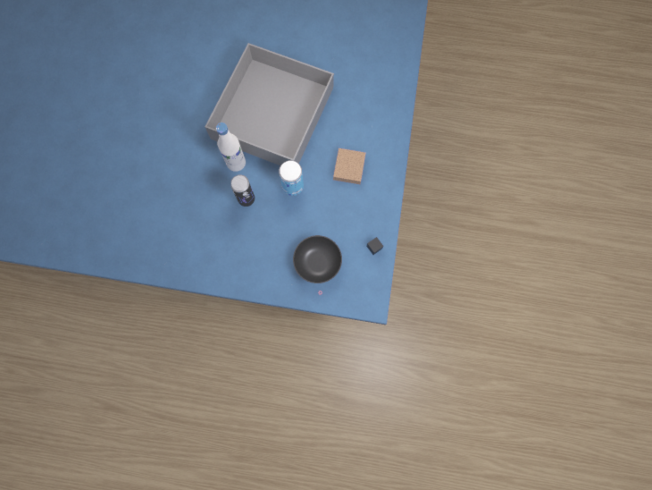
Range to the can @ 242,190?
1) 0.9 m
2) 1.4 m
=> 2
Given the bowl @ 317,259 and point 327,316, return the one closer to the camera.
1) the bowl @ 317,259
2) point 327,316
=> 1
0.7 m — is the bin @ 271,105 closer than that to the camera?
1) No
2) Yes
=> 1
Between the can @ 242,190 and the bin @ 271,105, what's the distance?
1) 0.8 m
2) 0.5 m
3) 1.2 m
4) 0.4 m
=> 4
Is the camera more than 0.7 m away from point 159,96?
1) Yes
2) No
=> 1
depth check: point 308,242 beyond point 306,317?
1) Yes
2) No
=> 2
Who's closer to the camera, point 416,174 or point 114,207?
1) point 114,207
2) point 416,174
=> 1
